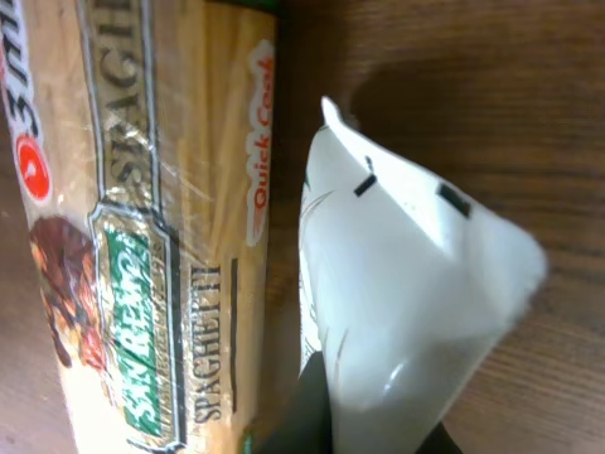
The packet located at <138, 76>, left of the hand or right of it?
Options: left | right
left

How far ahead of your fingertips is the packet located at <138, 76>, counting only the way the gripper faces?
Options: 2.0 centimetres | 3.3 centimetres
2.0 centimetres

